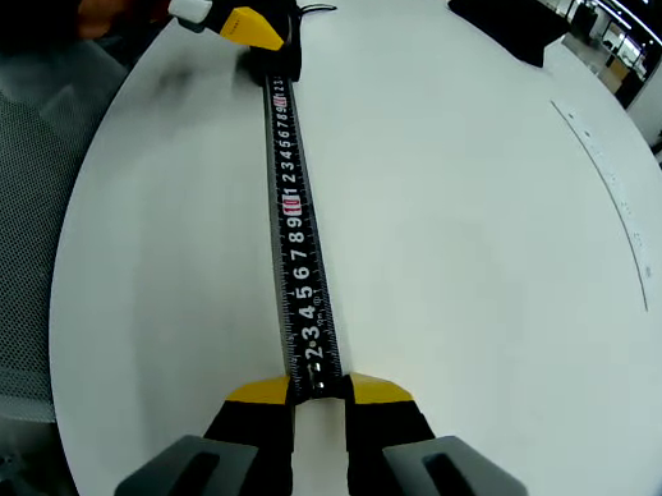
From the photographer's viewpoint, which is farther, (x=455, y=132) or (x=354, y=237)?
(x=455, y=132)

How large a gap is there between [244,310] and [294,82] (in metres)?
0.196

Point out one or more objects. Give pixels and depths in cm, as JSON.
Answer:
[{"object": "case", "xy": [276, 51], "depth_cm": 17.9}, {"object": "blade", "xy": [294, 216], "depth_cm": 14.4}]

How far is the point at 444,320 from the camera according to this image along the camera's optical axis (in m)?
0.138

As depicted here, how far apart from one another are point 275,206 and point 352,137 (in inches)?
3.22

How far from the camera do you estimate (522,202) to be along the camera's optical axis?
0.171m

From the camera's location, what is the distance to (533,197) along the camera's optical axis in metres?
0.174

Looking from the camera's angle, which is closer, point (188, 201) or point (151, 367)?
point (151, 367)

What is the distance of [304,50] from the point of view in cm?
23.6

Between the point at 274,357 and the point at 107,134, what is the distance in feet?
0.899

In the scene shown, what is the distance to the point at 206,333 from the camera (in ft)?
0.429

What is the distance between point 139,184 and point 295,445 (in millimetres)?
205

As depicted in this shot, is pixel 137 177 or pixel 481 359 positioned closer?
pixel 481 359

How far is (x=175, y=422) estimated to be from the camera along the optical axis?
11.0 cm

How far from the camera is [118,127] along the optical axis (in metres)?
0.195

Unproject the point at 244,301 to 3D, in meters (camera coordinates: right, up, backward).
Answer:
(-0.046, -0.029, -0.139)

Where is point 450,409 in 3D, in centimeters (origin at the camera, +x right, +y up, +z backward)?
(6.7, -8.8, -12.0)

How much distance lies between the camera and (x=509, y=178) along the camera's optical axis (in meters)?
0.179
